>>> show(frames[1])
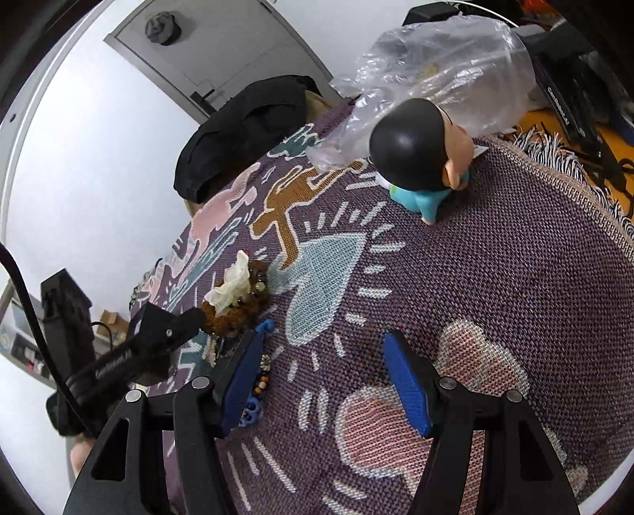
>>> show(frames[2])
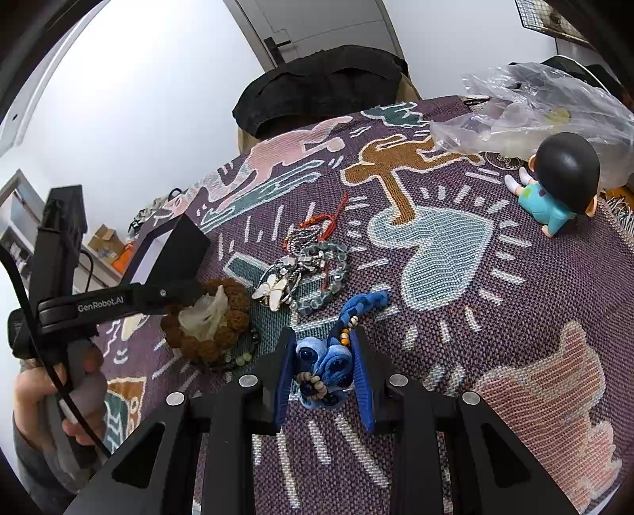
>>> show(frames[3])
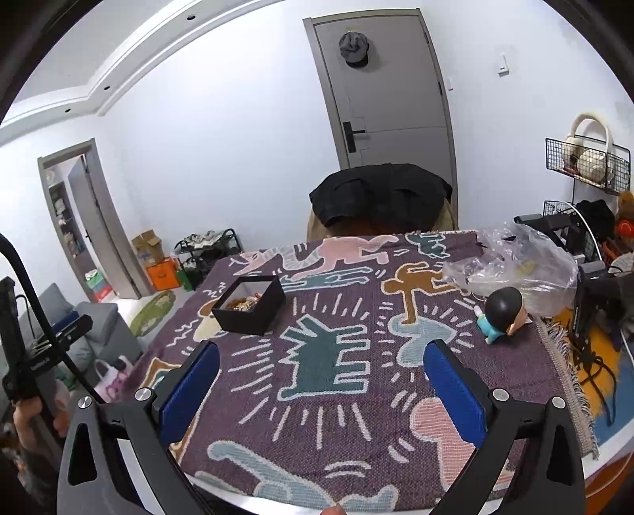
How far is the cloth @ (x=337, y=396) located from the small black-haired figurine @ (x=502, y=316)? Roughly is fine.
About 24 cm.
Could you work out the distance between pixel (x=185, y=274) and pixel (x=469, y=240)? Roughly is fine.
About 241 cm.
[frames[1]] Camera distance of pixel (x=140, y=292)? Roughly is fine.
About 54 cm.
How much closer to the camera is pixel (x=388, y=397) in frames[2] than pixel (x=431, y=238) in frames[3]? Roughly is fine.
51 cm.
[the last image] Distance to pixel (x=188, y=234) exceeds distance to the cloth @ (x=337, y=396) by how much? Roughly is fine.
About 189 cm.
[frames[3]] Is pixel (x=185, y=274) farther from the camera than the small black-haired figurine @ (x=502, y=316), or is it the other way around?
Pixel (x=185, y=274).
